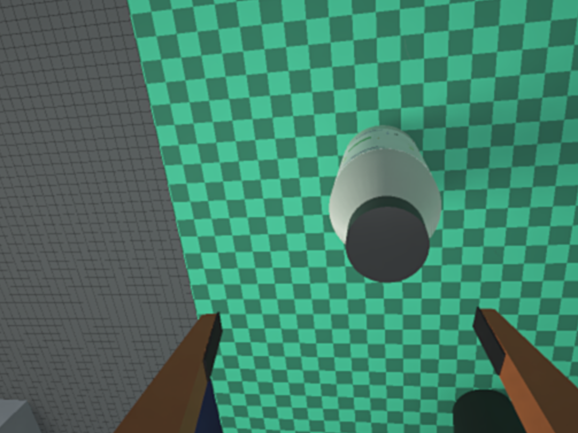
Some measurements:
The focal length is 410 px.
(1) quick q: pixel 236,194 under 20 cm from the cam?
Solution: no
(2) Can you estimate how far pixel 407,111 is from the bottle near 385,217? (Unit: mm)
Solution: That's roughly 135 mm.
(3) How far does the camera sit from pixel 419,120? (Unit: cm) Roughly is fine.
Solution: About 25 cm from the camera.
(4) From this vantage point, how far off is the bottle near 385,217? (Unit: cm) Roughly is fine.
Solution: Maybe 14 cm.
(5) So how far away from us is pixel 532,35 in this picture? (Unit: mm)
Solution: Maybe 225 mm.
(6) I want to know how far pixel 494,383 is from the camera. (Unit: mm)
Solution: It's about 306 mm away.
